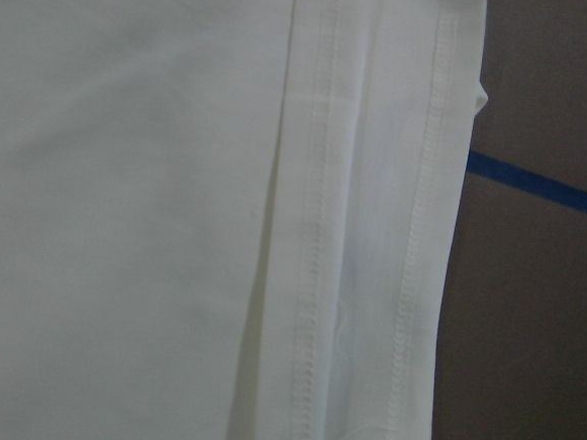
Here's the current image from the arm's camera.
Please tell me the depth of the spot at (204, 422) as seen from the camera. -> Approximately 16.4 cm
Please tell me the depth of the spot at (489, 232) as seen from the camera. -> Approximately 20.4 cm
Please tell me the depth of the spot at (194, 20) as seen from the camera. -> Approximately 18.4 cm
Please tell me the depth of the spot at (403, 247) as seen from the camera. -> Approximately 18.9 cm
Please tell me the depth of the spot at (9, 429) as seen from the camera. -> Approximately 15.1 cm
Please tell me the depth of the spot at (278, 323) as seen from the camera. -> Approximately 17.3 cm
